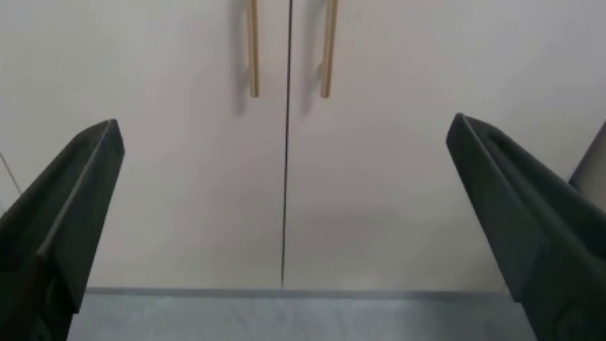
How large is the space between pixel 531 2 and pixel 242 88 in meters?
0.316

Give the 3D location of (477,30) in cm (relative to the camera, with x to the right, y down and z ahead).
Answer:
(18.4, -14.9, 48.9)

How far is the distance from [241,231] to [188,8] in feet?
1.220

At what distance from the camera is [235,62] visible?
493mm

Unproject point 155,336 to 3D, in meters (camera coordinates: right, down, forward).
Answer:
(-0.291, 0.326, 0.859)

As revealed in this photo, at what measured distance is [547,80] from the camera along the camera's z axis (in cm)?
54.3

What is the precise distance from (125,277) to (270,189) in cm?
34.7

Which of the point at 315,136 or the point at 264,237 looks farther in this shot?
the point at 264,237

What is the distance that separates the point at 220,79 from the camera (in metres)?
0.508

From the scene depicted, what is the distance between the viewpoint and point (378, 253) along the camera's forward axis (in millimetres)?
767

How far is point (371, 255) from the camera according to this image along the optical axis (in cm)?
76.7

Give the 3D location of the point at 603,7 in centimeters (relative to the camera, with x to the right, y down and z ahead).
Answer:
(30.8, -16.8, 48.4)

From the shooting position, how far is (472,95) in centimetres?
55.1

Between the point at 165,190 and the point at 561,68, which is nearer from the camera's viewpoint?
the point at 561,68

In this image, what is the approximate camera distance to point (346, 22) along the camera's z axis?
1.546 feet

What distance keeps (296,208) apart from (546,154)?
0.347m

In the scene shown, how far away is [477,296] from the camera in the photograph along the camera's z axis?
969mm

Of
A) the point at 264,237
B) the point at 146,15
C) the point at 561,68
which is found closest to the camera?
the point at 146,15

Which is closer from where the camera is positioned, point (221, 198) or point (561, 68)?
point (561, 68)

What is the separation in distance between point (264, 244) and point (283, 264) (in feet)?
0.223

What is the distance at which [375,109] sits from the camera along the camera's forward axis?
21.84 inches

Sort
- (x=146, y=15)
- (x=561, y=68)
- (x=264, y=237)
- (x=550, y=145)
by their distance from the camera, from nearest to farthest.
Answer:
1. (x=146, y=15)
2. (x=561, y=68)
3. (x=550, y=145)
4. (x=264, y=237)

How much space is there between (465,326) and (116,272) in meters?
0.680
